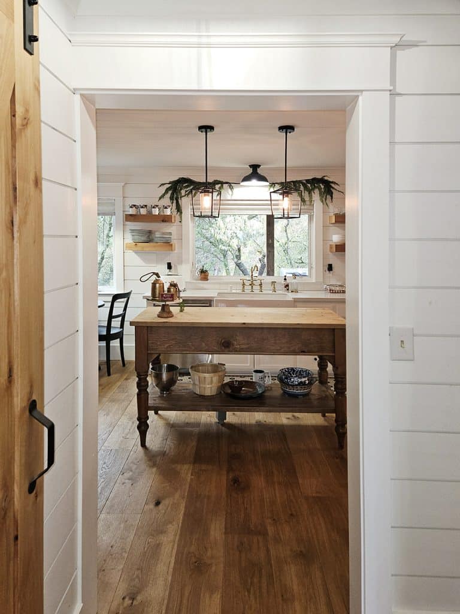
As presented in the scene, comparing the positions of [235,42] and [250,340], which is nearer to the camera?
[235,42]

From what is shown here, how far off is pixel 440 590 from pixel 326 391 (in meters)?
2.11

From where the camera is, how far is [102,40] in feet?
5.12

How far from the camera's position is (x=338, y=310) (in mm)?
5504

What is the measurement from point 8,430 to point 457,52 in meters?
1.79

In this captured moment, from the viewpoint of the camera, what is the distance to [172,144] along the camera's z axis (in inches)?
184

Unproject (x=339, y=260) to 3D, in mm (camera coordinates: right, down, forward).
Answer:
(1404, -593, 6070)

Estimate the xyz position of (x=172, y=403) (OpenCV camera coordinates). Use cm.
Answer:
(-43, 72, 355)

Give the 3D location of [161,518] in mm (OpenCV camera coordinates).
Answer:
(-366, 1127, 2537)

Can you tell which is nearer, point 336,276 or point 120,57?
point 120,57

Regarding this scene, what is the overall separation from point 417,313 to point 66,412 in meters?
1.24

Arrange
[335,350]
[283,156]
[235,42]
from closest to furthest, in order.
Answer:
[235,42] → [335,350] → [283,156]

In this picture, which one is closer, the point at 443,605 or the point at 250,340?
the point at 443,605

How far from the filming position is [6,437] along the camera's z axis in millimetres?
1104

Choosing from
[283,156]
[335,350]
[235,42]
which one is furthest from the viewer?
[283,156]

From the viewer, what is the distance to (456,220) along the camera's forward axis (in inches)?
64.1

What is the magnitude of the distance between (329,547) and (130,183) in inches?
195

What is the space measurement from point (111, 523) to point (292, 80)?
2.26 m

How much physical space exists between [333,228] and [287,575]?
4.65 metres

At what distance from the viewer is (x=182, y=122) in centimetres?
386

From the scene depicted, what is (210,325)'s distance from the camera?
3.36m

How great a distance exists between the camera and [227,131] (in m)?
4.14

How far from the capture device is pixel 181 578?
2061 mm
